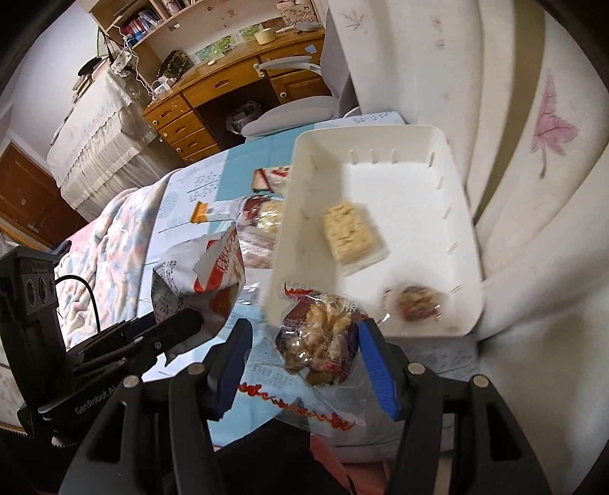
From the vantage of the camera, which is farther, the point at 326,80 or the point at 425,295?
the point at 326,80

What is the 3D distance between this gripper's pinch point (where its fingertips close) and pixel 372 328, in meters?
0.04

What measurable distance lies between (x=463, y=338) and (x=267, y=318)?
0.27 m

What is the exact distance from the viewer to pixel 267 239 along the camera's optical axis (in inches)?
13.28

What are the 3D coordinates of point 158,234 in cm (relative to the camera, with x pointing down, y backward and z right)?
(-7.2, -51.0, -37.6)

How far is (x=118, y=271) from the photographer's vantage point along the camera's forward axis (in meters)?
0.69

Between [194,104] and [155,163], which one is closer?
[194,104]

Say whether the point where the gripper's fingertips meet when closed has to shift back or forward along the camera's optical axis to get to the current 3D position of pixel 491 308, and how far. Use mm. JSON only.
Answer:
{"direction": "forward", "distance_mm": 52}

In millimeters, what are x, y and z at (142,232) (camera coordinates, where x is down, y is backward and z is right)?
(-107, -685, -589)

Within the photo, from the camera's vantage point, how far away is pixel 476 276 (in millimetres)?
207

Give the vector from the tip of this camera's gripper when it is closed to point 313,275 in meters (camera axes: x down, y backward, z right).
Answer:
(-0.017, -0.221, 0.011)

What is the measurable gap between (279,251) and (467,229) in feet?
0.78

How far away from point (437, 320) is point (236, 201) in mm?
406

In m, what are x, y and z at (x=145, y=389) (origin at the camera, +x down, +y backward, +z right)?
(0.049, -0.064, -0.061)

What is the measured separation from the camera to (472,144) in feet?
0.61

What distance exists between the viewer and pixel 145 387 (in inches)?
2.53

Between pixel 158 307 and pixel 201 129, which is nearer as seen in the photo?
pixel 158 307

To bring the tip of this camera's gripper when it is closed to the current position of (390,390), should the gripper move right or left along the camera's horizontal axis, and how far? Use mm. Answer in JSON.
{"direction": "right", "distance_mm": 29}

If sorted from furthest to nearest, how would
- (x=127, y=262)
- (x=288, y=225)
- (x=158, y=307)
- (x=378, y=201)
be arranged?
1. (x=127, y=262)
2. (x=378, y=201)
3. (x=288, y=225)
4. (x=158, y=307)

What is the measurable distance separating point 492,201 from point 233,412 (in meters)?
0.45

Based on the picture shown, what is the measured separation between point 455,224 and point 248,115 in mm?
1612

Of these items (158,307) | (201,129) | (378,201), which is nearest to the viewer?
(158,307)

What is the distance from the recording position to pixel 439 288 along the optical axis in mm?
291

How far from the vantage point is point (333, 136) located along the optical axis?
0.35m

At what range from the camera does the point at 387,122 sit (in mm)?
431

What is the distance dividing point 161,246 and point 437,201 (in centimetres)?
59.4

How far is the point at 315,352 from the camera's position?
0.370 ft
